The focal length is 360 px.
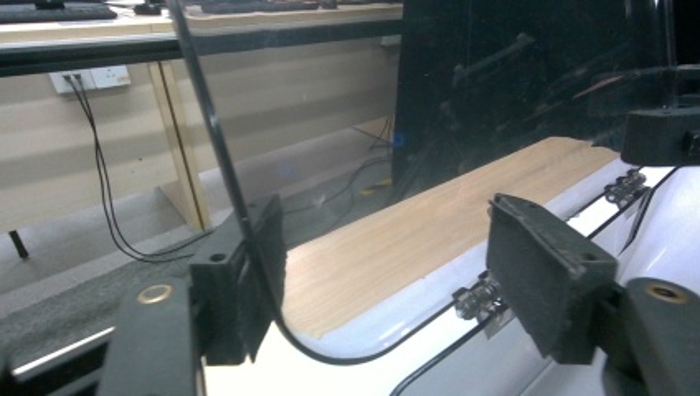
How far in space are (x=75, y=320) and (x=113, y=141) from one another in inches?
21.37

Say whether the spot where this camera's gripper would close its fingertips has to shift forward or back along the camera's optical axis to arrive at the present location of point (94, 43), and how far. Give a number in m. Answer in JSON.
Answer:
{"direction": "forward", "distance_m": 0.552}

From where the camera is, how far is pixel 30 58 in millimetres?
614

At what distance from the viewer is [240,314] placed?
77 mm

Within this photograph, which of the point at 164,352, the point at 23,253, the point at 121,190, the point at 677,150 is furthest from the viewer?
the point at 23,253

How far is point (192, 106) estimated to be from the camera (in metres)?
1.176

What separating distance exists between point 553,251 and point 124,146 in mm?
1240

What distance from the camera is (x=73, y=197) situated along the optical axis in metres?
1.043

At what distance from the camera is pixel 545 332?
0.256 feet

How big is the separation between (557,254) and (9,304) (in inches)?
60.08

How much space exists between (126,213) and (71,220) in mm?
204

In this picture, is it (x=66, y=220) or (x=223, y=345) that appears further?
(x=66, y=220)

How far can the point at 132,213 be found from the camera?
1.472 metres

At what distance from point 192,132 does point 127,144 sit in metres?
0.200

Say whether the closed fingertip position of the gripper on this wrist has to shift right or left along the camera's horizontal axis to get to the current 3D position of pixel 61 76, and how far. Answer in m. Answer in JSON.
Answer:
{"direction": "left", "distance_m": 0.742}

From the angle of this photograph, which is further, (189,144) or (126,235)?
(126,235)

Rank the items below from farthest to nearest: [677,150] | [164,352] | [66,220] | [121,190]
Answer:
[66,220] → [121,190] → [677,150] → [164,352]

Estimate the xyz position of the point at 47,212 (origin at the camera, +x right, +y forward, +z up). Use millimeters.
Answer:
(-873, 1021, -39)

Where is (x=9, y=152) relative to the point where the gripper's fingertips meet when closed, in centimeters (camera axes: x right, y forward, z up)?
(-88.6, 80.0, 12.5)

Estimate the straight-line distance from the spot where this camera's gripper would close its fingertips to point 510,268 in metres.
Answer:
0.039

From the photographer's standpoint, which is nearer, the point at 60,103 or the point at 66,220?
the point at 60,103

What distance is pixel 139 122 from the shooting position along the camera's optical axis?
107.5cm

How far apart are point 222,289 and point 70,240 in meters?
1.632

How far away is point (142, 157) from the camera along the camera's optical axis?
1126mm

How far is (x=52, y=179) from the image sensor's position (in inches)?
39.07

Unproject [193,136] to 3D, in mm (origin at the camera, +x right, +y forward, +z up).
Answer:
(-534, 1219, 213)

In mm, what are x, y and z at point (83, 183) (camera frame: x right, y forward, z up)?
(-784, 1042, 43)
